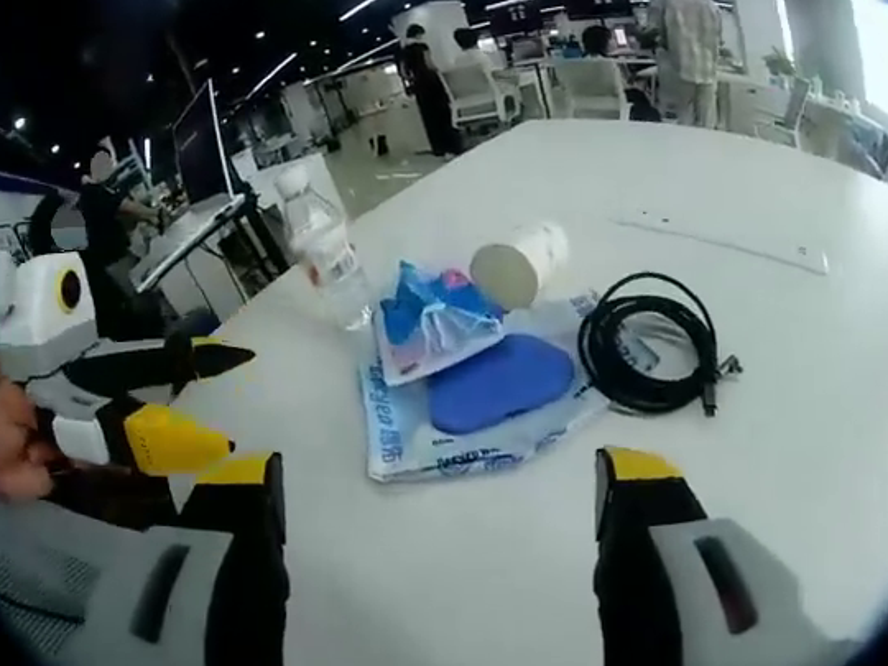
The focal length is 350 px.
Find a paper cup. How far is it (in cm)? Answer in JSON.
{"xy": [515, 270], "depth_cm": 28.2}
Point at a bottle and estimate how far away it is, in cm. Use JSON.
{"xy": [318, 232], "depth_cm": 29.6}
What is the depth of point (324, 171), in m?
1.855
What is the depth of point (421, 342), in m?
0.248
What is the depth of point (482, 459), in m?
0.205
